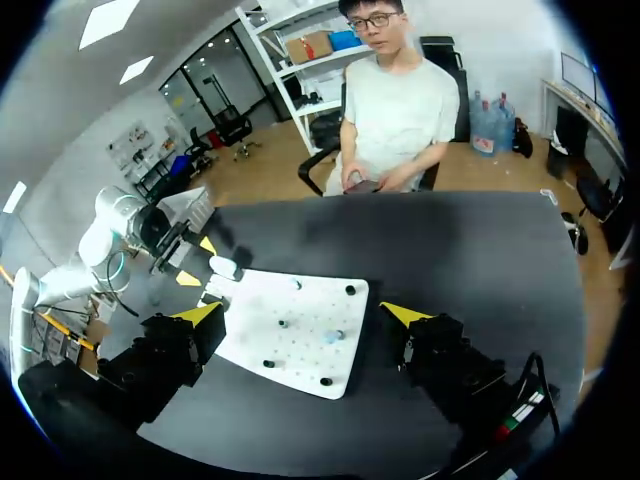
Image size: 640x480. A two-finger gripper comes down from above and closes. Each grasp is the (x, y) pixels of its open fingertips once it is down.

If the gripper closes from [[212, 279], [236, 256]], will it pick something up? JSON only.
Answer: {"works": true}

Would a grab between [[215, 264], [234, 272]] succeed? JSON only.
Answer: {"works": false, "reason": "too_narrow"}

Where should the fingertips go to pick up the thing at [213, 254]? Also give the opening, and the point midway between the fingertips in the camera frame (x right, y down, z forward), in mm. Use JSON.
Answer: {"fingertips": [[194, 259], [217, 234]], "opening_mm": 66, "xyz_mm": [-196, 26, 372]}

